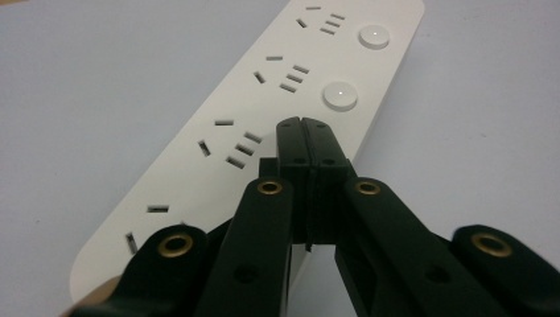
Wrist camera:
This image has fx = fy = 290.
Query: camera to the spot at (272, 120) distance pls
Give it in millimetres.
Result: 123 millimetres
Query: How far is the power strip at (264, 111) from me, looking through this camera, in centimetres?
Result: 12.5 centimetres
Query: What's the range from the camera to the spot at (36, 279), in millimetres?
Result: 123 millimetres
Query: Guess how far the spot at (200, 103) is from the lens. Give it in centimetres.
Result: 16.7 centimetres
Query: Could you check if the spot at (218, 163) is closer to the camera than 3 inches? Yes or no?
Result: no
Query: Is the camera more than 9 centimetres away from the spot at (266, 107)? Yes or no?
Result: yes
